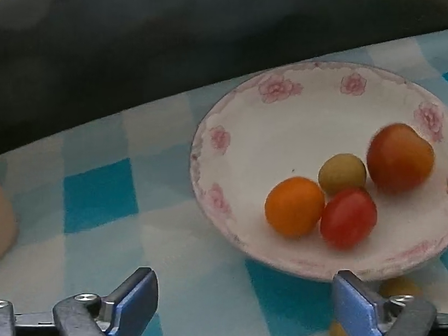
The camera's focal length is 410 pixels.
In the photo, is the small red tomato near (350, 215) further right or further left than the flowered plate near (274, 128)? right
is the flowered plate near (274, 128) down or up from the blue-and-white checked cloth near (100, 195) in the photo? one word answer up
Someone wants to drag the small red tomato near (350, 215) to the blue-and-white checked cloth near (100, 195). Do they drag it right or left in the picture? left
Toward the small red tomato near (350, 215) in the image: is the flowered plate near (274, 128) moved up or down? down
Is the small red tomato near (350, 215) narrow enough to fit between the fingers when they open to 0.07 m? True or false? true
